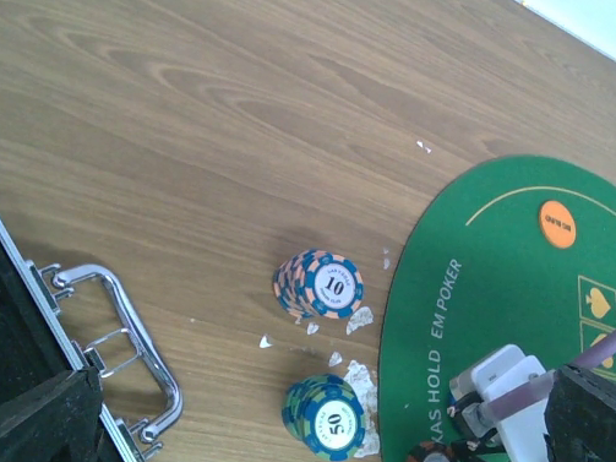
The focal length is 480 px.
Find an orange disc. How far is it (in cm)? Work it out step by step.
Location: (557, 223)
Endpoints: (546, 202), (568, 247)
Apparent size = √((568 − 546)² + (247 − 202)²) = 50 px
Actual size ≈ 5.0 cm
Depth = focal length × actual size / apparent size = 480 × 5.0 / 50 = 48.0 cm
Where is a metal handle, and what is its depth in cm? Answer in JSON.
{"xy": [65, 278], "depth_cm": 26.0}
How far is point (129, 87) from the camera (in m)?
0.331
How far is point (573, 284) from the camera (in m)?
0.463
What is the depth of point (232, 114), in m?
0.360
